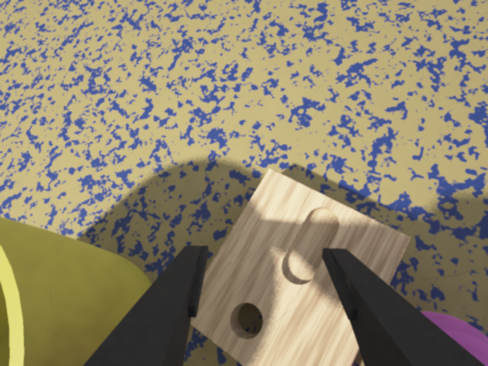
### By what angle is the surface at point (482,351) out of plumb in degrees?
51 degrees

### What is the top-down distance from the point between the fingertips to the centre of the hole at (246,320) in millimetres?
30 mm

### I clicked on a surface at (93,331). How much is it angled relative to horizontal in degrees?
88 degrees

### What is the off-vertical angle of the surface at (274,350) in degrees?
90 degrees

